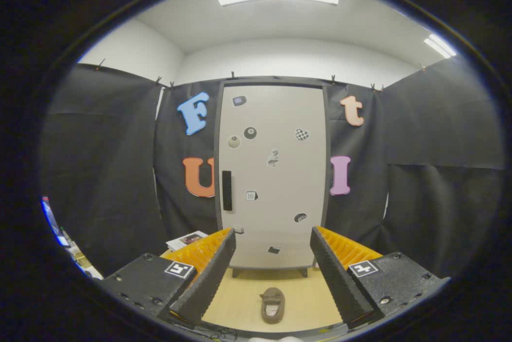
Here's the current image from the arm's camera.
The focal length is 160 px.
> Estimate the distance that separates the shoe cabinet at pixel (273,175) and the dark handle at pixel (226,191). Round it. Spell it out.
seventeen centimetres
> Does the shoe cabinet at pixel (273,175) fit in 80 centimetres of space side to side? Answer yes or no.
yes
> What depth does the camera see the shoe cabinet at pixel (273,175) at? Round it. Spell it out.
fifty-two centimetres
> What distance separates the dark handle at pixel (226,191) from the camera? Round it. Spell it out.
fifty-two centimetres
